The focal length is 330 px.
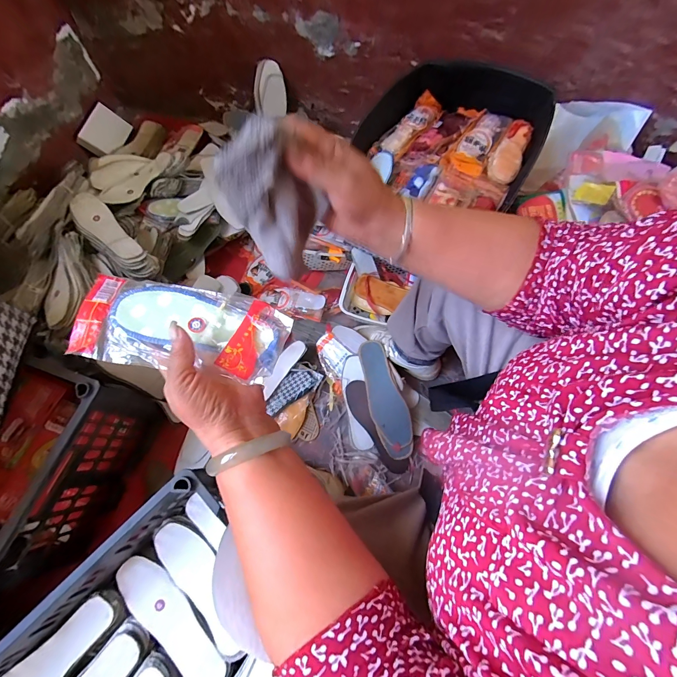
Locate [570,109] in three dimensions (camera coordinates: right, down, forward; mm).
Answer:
(629, -620, 880)

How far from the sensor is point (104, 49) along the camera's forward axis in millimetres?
1017

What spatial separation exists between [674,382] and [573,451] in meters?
0.060

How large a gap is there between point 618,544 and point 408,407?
2.027 feet

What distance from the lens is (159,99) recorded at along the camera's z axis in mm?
1155

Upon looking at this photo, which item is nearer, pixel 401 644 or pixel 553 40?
pixel 401 644

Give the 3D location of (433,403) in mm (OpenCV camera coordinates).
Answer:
(127, 86, 432)

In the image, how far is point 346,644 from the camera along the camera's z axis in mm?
215

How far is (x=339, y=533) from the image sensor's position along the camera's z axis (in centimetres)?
25.8

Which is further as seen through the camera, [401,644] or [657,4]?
[657,4]

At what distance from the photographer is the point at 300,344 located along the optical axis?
81.7cm

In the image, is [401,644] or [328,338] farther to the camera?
[328,338]

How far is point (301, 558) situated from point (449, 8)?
1.149 metres

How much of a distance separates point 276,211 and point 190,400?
0.561 feet

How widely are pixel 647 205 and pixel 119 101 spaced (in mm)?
1581

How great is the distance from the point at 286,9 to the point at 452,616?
1285 mm

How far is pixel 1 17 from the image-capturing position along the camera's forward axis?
0.802 m

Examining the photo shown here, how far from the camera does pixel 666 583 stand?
0.441 feet

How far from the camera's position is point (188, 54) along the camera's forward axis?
0.994 meters

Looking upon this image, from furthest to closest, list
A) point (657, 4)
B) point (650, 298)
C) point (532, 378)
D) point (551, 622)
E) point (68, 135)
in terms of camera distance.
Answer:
point (68, 135)
point (657, 4)
point (532, 378)
point (650, 298)
point (551, 622)

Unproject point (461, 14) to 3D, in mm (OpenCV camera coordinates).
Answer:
(300, -792, 794)

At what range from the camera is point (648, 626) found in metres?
0.129

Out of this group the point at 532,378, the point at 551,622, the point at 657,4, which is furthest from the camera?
the point at 657,4
